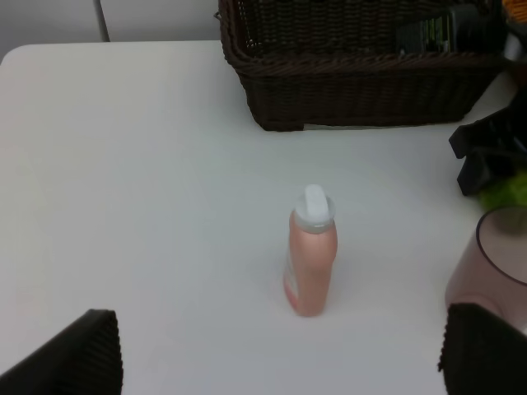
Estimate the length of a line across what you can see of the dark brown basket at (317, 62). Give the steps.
Physical size: about 24.4 cm
Edge pixels: (231, 65), (502, 65)
Size in pixels = 502 - 231 = 271 px
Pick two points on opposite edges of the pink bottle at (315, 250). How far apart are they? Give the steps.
Physical size: about 3.4 cm
Edge pixels: (289, 248), (336, 253)
Size in pixels = sqrt((336 - 289)^2 + (253 - 248)^2) = 47 px
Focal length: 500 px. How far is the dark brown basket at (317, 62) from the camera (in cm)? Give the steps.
Distance from the camera = focal length * physical size / size in pixels = 500 * 24.4 / 271 = 45.0 cm
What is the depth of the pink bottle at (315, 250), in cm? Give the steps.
Distance from the camera = focal length * physical size / size in pixels = 500 * 3.4 / 47 = 36.2 cm
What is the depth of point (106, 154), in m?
0.510
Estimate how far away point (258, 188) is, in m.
0.487
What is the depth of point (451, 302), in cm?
40.1
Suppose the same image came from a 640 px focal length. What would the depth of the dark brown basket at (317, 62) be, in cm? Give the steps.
Distance from the camera = focal length * physical size / size in pixels = 640 * 24.4 / 271 = 57.6 cm
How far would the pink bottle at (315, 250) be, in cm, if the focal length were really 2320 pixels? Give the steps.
Distance from the camera = focal length * physical size / size in pixels = 2320 * 3.4 / 47 = 167.8 cm
